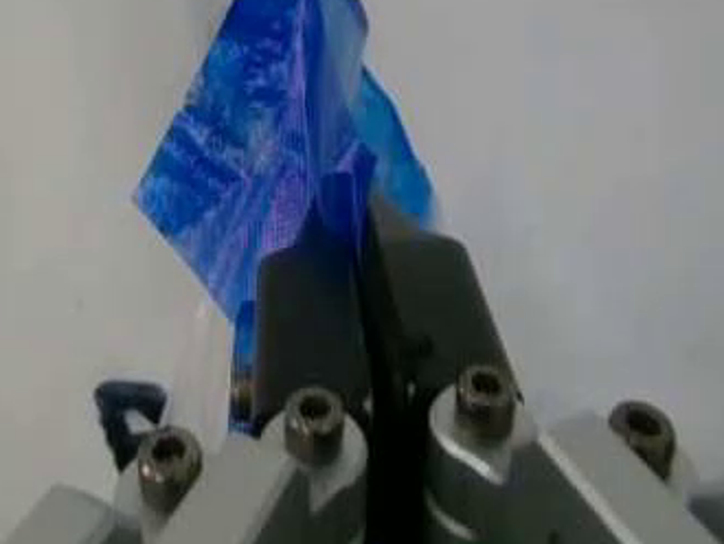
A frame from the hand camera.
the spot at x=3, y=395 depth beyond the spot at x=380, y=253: 323mm
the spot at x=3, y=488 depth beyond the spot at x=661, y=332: 138mm
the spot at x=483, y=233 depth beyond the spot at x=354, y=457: 241mm
